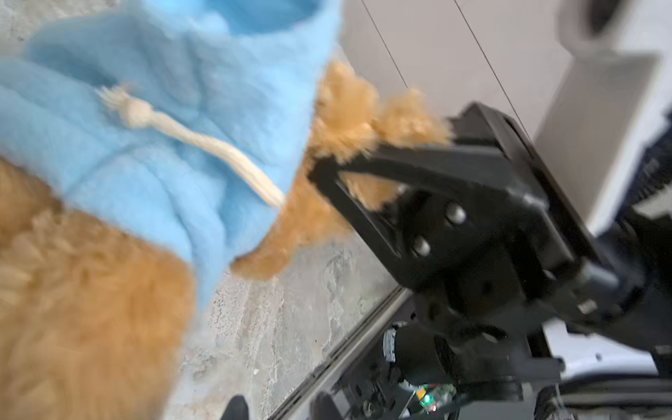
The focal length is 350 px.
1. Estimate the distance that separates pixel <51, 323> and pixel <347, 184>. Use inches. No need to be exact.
5 inches.
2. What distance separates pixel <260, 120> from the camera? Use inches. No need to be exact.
4 inches.
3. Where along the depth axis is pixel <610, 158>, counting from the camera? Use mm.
134 millimeters.
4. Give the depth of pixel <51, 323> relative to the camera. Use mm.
62 millimeters.
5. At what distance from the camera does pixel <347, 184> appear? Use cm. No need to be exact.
16 centimeters.
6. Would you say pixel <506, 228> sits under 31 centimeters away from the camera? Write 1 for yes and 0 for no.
1
